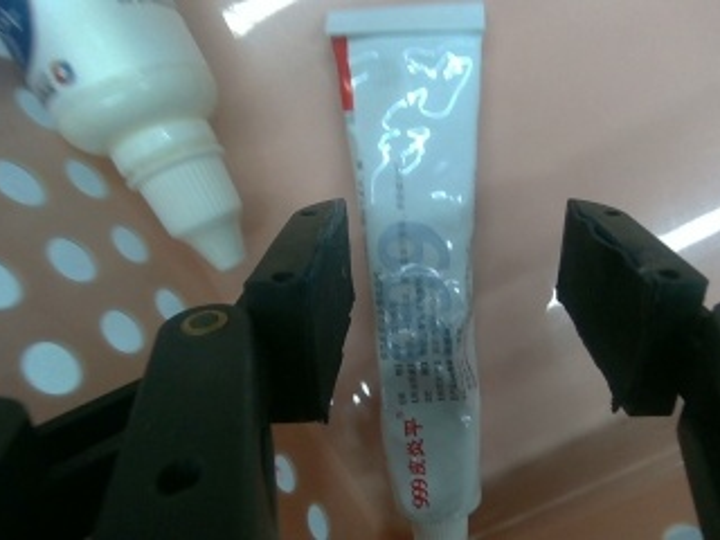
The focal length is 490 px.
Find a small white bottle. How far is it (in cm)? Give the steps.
Position in the image: (118, 77)
Endpoints: (82, 148), (209, 77)
Apparent size = sqrt((209 - 82)**2 + (148 - 77)**2) = 145 px
Real size ~ 2.8 cm
Distance = focal length * real size / apparent size = 490 * 2.8 / 145 = 9.5 cm
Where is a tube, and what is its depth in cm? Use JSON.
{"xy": [406, 50], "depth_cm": 10.5}
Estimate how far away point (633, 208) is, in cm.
11.8
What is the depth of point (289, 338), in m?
0.073
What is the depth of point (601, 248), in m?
0.085
